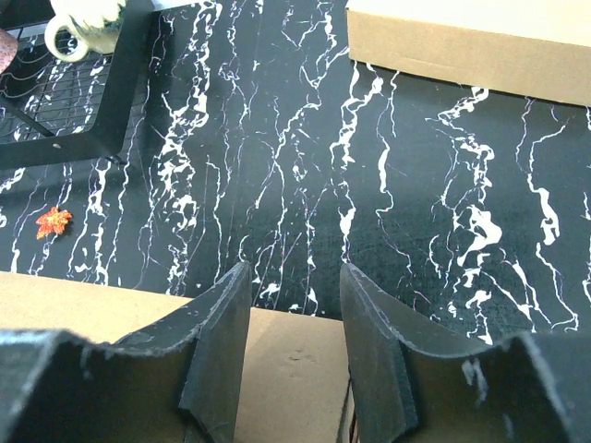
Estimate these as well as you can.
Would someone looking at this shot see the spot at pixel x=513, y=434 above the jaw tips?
No

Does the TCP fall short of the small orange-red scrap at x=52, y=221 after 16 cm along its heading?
Yes

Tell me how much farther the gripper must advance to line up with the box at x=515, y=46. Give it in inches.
9.5 in

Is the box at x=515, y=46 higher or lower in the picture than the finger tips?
Higher

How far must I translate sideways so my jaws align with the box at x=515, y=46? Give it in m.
Right: 0.194 m

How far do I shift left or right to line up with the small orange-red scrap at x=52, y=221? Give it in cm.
Left: 31.1 cm

